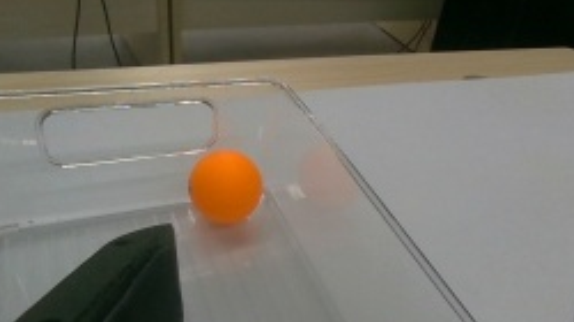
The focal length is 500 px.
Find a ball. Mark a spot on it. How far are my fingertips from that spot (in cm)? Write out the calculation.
Where the fingertips would meet: at (376, 247), depth: about 11.2 cm
Ball: at (226, 187), depth: about 26.2 cm
Ahead = object depth - fingertip depth = 26.2 - 11.2 = 15.0 cm
Right of the fingertips: about -6.5 cm
Down from the fingertips: about -2.2 cm
Distance = sqrt(ahead^2 + right^2 + down^2) = sqrt(15.0^2 + (-6.5)^2 + (-2.2)^2) = 16.5 cm
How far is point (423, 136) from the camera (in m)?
0.40
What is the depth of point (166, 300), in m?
0.09
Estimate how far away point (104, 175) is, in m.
0.27
